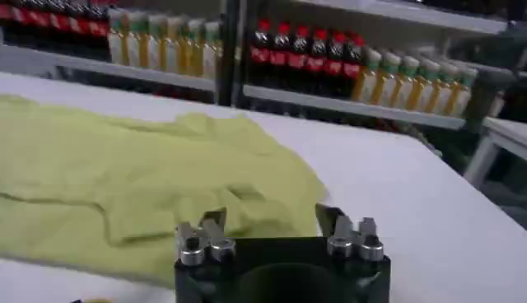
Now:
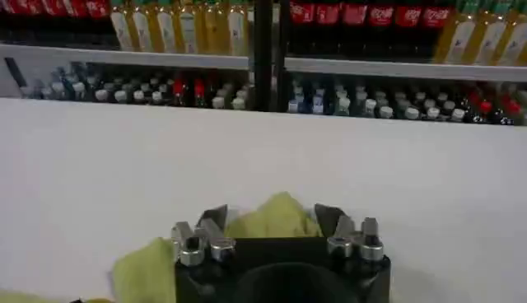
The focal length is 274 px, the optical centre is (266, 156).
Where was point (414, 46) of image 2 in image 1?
[338, 88]
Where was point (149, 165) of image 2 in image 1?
[145, 119]
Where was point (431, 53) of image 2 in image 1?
[349, 94]
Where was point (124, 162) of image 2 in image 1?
[130, 117]
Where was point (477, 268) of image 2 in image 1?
[306, 167]
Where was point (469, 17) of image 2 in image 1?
[373, 73]
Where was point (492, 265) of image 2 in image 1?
[313, 167]
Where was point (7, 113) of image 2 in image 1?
[45, 86]
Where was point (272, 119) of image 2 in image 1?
[223, 110]
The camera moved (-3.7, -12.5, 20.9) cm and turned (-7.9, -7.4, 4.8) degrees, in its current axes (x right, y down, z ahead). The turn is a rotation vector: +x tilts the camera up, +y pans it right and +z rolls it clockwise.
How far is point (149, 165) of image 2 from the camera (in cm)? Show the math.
In image 1: (145, 119)
Lens distortion: small
With the camera's turn undone = (145, 119) rotated by (7.9, 7.4, -4.8) degrees = (179, 91)
Shift in y = 91 − 165 = -74 px
Pixels from centre = 91 − 156 = -65 px
Depth = (focal length × move down − pixels from centre × move ahead) ÷ shift = (274 × (-12.5) − (-65) × 20.9) ÷ (-74) = (-3425 − (-1358.5)) ÷ (-74) = -2066.5 ÷ (-74) = 27.9 cm
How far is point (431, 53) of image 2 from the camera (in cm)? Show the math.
In image 1: (349, 94)
Lens distortion: small
With the camera's turn undone = (349, 94) rotated by (7.9, 7.4, -4.8) degrees = (386, 39)
Shift in x = 386 − 431 = -45 px
Pixels from centre = 386 − 266 = 120 px
Depth = (focal length × move right − pixels from centre × move ahead) ÷ shift = (274 × (-3.7) − 120 × 20.9) ÷ (-45) = (-1013.8 − 2508) ÷ (-45) = -3521.8 ÷ (-45) = 78.3 cm
